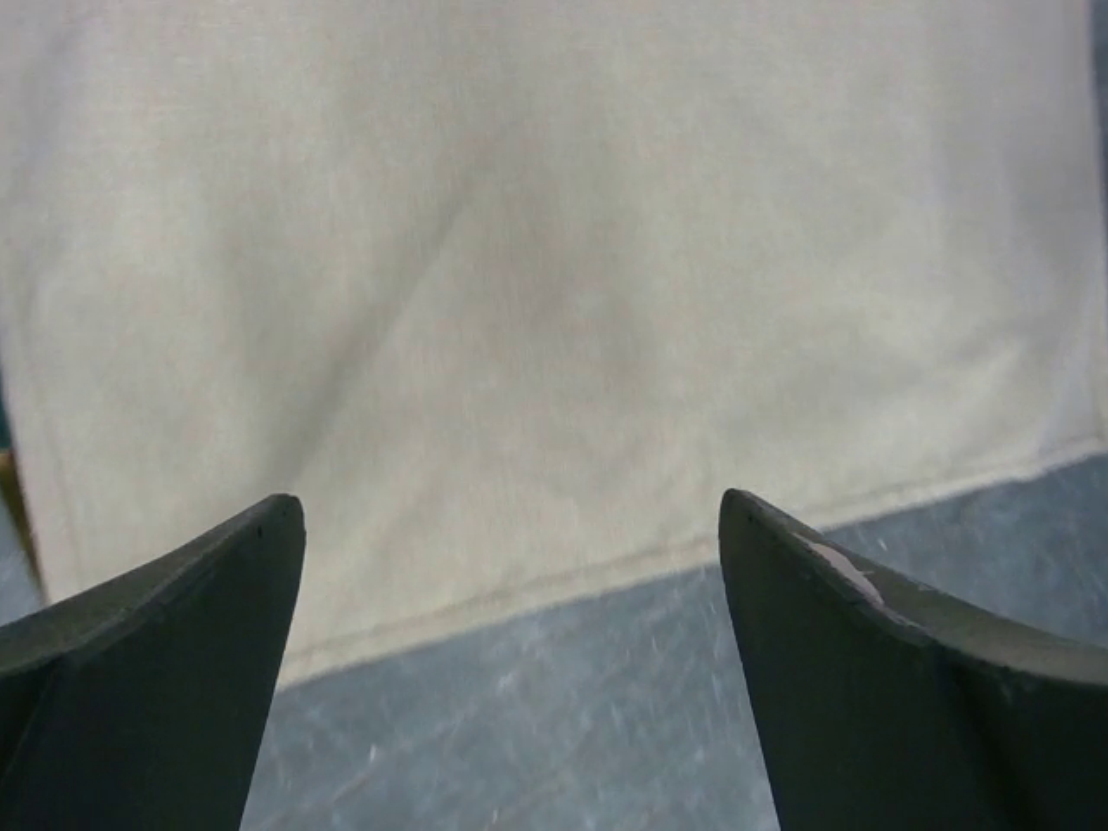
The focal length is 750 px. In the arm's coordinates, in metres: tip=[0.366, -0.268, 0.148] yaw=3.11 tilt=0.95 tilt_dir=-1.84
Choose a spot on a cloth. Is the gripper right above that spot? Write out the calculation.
Cloth: at (502, 272)
Where the gripper would land: (399, 478)
Gap right in the image ≈ 0.039 m
Gap up in the image ≈ 0.077 m
Image right, in the arm's axes = (cos(yaw), sin(yaw)) = (cos(3.11), sin(3.11)) = (-1.000, 0.032)
Image up, in the arm's axes = (-sin(yaw), cos(yaw)) = (-0.032, -1.000)
Move = gap right × image right + gap up × image up = 0.039 × (-1.000, 0.032) + 0.077 × (-0.032, -1.000) = (-0.041, -0.076) m
Target = tip + move = (0.366, -0.268) + (-0.041, -0.076) = (0.325, -0.344) m
Distance to move = √((-0.041)² + (-0.076)²) = 0.086 m
Lined up (within 0.02 m)? 0.086 ≥ 0.02, so no
